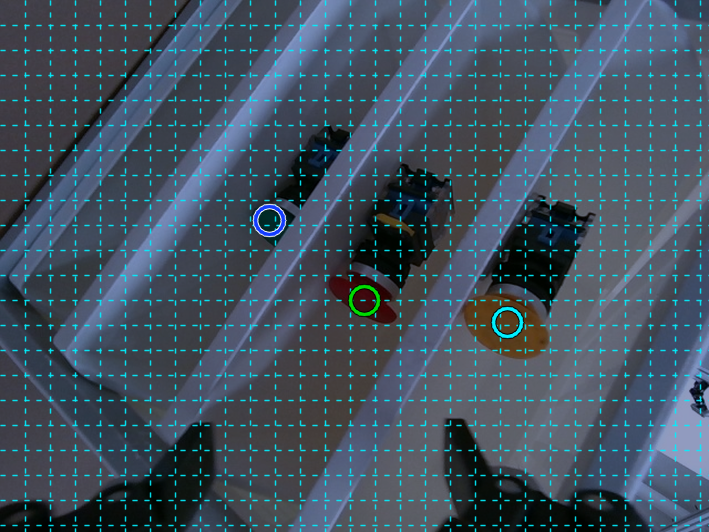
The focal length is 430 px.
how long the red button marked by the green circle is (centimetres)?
3.5 centimetres
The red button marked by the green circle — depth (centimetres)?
21.0 centimetres
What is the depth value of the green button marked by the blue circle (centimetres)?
24.4 centimetres
